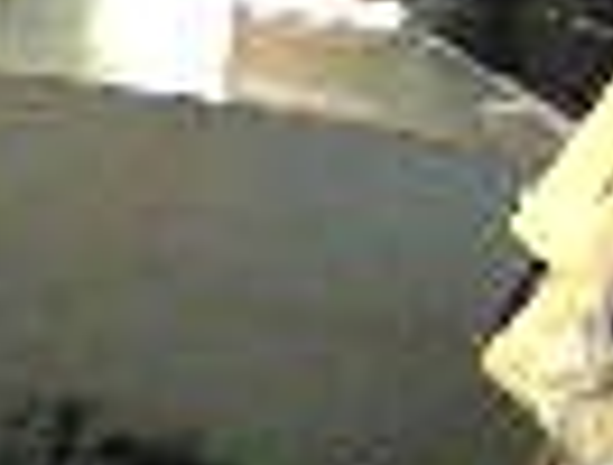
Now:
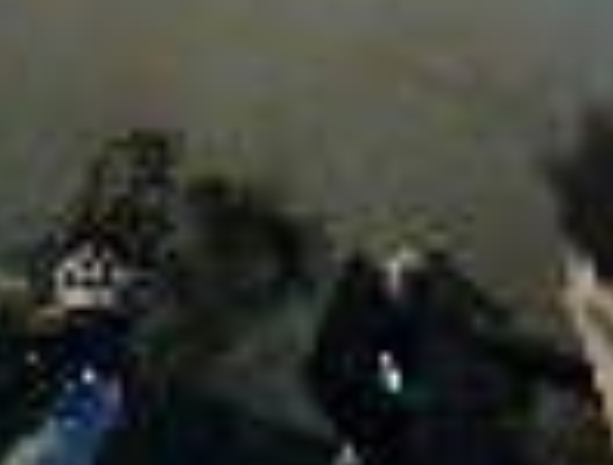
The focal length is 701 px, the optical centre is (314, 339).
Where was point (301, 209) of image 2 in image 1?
[214, 458]
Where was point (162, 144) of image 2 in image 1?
[69, 407]
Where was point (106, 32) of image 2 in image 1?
[5, 304]
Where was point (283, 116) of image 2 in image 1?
[186, 368]
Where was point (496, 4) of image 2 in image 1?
[371, 242]
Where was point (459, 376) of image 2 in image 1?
out of view
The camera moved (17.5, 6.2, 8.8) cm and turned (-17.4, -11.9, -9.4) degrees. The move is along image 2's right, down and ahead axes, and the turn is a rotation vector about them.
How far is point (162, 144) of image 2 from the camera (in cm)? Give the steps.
Same point in image 1: (69, 407)
Lens distortion: too large to triangulate
Depth by eye ≈ 199.0 cm
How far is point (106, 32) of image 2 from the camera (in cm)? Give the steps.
Same point in image 1: (5, 304)
Lens distortion: too large to triangulate
Depth by eye ≈ 183.5 cm
